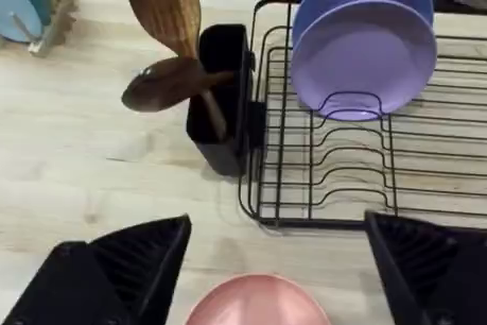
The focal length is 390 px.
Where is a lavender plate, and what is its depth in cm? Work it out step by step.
Location: (365, 52)
Opposite edges: (292, 60), (435, 60)
Size in pixels = 435 - 292 = 143 px
True size ≈ 17.1 cm
Depth = focal length · true size / size in pixels = 390 · 17.1 / 143 = 46.6 cm
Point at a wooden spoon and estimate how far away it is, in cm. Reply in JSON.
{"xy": [174, 79], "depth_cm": 31.1}
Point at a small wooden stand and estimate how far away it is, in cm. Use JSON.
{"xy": [58, 27], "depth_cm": 59.7}
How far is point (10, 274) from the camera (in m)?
0.47
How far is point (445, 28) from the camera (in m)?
0.60
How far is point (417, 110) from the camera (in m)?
0.55
